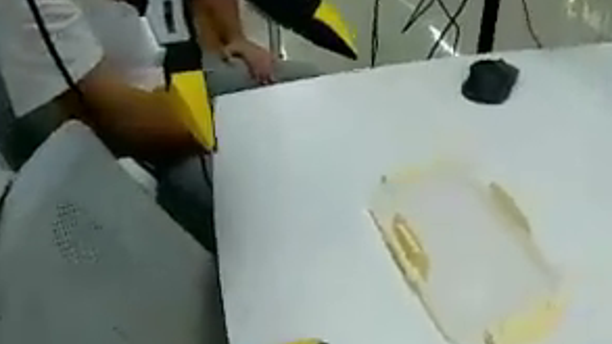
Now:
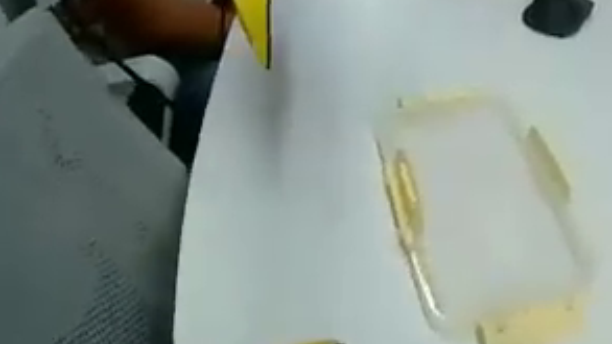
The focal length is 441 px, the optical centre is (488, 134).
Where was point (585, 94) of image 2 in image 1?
[525, 148]
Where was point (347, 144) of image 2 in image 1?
[346, 217]
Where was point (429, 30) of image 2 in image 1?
[387, 113]
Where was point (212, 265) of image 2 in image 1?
[260, 328]
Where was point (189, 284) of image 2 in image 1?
out of view
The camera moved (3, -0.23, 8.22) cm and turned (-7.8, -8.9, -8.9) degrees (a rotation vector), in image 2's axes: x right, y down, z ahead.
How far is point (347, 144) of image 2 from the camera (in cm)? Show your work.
Same point in image 1: (346, 217)
Lens distortion: too large to triangulate
Depth by eye ≈ 30.6 cm
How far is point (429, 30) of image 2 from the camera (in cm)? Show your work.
Same point in image 1: (387, 113)
Lens distortion: small
With the camera's turn undone = (387, 113) rotated by (7.8, 8.9, 8.9) degrees = (465, 43)
Disparity in x = 465 − 429 = 36 px
Pixels from centre = 465 − 488 = -23 px
Depth = (focal length × move right − pixels from centre × move ahead) / disparity = (441 × 3 − (-23) × 8.22) / 36 = (1323 − (-189.06)) / 36 = 1512.06 / 36 = 42.0 cm
